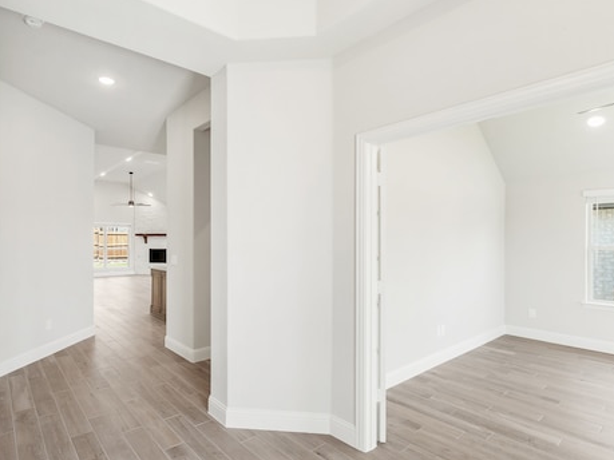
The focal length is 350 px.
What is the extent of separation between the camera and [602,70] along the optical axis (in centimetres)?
154

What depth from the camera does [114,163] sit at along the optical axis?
8.51 metres

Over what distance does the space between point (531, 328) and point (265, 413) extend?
177 inches

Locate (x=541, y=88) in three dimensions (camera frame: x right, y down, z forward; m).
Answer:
(1.03, -0.63, 1.70)

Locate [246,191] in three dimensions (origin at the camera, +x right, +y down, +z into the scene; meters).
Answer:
(-0.48, -0.29, 2.66)

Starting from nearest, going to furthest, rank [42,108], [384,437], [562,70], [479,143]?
1. [562,70]
2. [384,437]
3. [42,108]
4. [479,143]

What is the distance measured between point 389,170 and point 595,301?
12.0 ft

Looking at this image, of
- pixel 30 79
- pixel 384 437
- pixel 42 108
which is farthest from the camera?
pixel 42 108

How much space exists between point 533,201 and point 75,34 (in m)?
5.95

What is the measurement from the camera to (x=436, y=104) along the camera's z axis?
2.07 m

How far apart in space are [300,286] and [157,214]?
41.5ft

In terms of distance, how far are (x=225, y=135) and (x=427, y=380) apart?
310 centimetres

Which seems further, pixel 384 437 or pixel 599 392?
pixel 599 392

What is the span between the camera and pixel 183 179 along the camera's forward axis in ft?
13.5

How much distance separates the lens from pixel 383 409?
2.52 metres

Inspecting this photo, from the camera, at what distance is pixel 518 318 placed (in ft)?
18.1

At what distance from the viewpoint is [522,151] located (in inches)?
204

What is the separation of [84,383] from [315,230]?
8.99 feet

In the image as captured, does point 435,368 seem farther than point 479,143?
No

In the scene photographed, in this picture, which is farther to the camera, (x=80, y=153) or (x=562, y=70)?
(x=80, y=153)

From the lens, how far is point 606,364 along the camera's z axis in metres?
4.42

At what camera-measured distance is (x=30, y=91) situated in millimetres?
3546

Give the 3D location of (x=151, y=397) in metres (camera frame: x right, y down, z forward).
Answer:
(-1.41, 1.51, 2.97)
